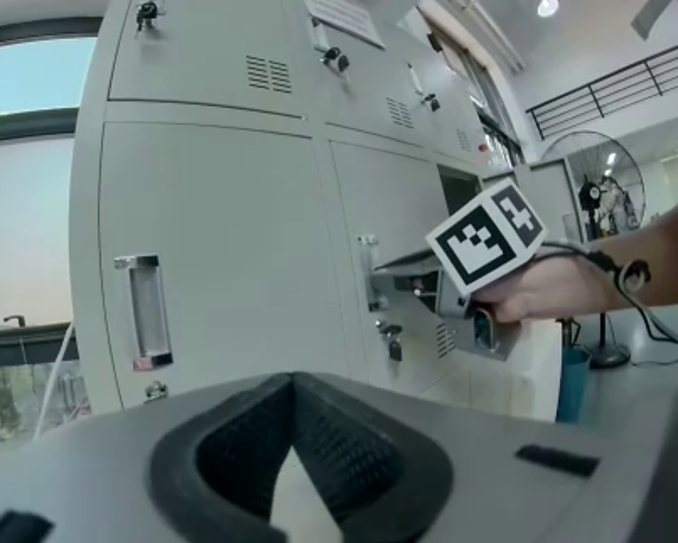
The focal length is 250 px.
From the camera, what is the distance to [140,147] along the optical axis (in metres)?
0.191

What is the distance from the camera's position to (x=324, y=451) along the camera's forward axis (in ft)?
0.288

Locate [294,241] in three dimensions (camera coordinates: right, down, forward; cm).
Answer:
(-5.2, -3.5, 29.5)

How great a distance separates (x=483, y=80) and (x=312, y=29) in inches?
219.76

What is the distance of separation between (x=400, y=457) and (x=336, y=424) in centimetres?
3.0

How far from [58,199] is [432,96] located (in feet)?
4.056

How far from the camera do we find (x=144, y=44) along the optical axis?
7.27 inches

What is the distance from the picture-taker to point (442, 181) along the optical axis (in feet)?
2.056

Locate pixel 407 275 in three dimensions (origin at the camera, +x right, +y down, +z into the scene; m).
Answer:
(0.075, 0.005, 0.283)

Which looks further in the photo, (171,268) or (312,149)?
(312,149)

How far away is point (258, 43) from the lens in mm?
286

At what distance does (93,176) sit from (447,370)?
611 millimetres

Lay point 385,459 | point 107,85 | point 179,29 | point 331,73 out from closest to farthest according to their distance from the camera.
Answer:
point 385,459 < point 107,85 < point 179,29 < point 331,73

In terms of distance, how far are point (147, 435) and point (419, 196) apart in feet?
1.625

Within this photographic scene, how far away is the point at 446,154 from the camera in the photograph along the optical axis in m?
0.564

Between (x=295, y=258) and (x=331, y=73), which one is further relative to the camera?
(x=331, y=73)

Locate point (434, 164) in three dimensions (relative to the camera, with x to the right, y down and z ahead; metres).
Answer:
(0.211, -0.225, 0.519)

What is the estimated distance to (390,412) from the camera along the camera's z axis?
8.4cm

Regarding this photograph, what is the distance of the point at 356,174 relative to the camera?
370mm

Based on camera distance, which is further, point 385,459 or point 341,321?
point 341,321

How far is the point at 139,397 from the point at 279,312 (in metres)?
0.167

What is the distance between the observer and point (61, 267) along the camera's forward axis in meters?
0.559

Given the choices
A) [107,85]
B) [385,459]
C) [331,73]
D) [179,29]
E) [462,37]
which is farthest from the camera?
[462,37]
